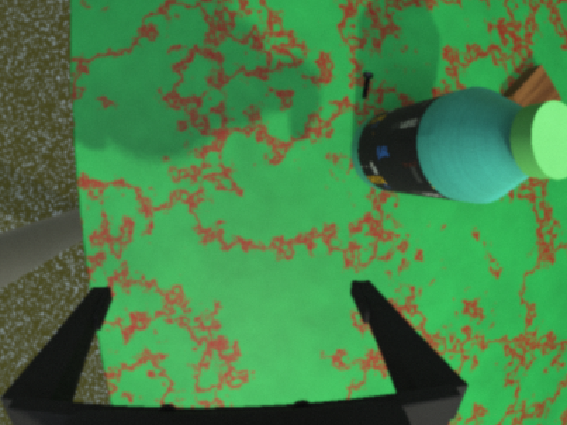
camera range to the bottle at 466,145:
17.6 cm
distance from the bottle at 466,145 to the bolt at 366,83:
14.1 cm
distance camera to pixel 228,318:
30.5 cm
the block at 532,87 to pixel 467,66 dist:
5.9 cm
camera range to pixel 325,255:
31.2 cm
